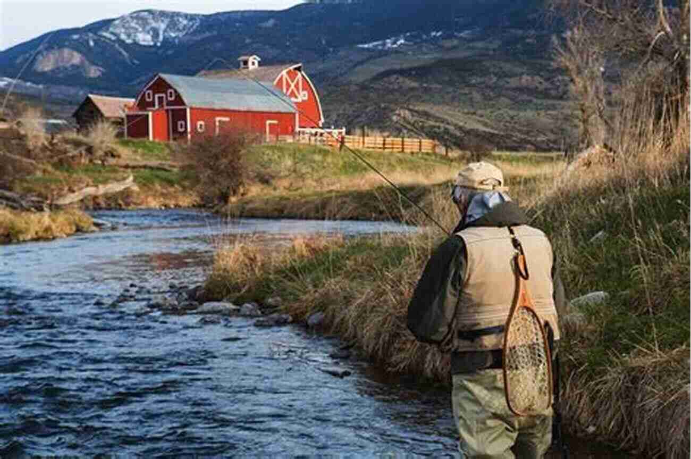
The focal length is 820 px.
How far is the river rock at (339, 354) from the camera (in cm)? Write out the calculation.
Edge pixels: (329, 354), (350, 354)
Physical span: about 27.1 cm
Span in the image = 350 - 329 = 21 px
Depth = focal length * physical span / span in the image = 820 * 27.1 / 21 = 1058.2 cm
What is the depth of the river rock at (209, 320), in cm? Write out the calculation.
Edge pixels: (198, 319), (221, 319)
Physical span: about 35.1 cm
Span in the image = 221 - 198 = 23 px
Depth = focal length * physical span / span in the image = 820 * 35.1 / 23 = 1251.4 cm
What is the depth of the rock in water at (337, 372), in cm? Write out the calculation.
Edge pixels: (320, 370), (351, 373)
Physical span: about 36.4 cm
Span in the image = sqrt((351 - 320)^2 + (373 - 370)^2) = 31 px
Depth = focal length * physical span / span in the image = 820 * 36.4 / 31 = 962.8 cm
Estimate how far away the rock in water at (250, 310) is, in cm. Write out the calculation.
Edge pixels: (239, 311), (260, 311)
Physical span: about 34.5 cm
Span in the image = 260 - 239 = 21 px
Depth = focal length * physical span / span in the image = 820 * 34.5 / 21 = 1347.1 cm
